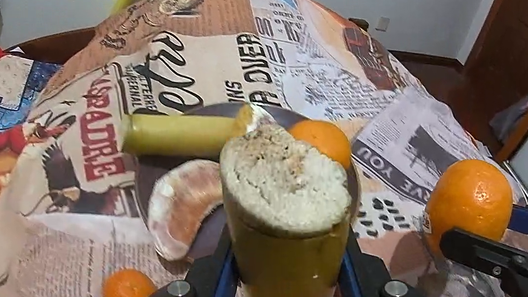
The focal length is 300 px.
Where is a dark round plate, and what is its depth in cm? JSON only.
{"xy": [150, 168], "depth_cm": 23.7}
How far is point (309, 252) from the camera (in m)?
0.08
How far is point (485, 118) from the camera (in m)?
1.71
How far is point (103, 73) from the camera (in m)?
0.38
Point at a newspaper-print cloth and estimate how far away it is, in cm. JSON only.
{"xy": [43, 218], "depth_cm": 17.8}
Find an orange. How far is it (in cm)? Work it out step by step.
Pixel: (322, 135)
Edges: (299, 122), (350, 153)
Size in pixels = sqrt((350 - 299)^2 + (153 - 122)^2) = 60 px
Physical size: about 5.2 cm
Distance from the camera = focal length * physical size / size in pixels = 300 * 5.2 / 60 = 26.0 cm
